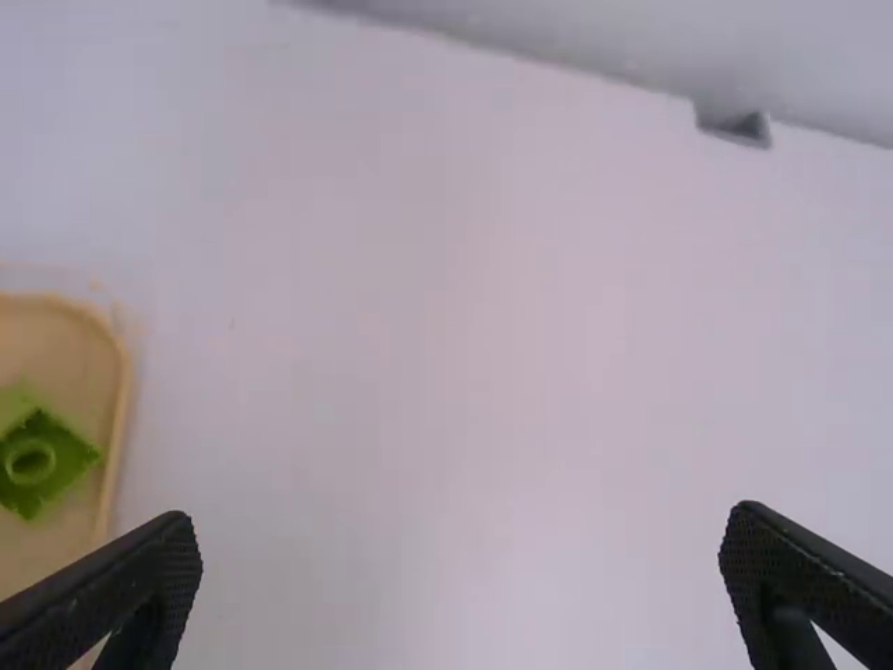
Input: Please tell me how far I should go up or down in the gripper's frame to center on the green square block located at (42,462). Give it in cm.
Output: 5.2 centimeters down
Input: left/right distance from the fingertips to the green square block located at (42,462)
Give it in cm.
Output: 15.0 centimeters left
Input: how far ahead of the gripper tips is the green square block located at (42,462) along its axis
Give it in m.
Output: 0.084 meters
